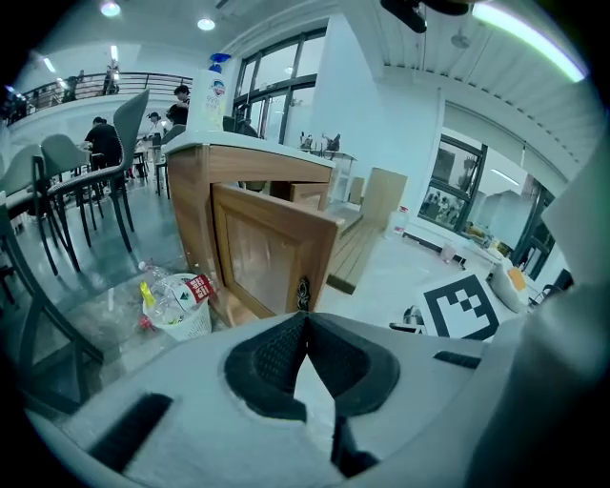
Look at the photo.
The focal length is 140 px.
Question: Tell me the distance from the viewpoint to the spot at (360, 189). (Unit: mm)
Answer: 2374

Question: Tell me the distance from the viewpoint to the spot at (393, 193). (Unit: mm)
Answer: 2105

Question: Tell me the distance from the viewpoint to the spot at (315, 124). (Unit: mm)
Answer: 2395

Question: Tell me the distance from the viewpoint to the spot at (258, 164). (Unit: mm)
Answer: 309

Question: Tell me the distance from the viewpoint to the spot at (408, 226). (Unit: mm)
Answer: 2148

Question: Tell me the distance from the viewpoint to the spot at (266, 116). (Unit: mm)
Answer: 3133

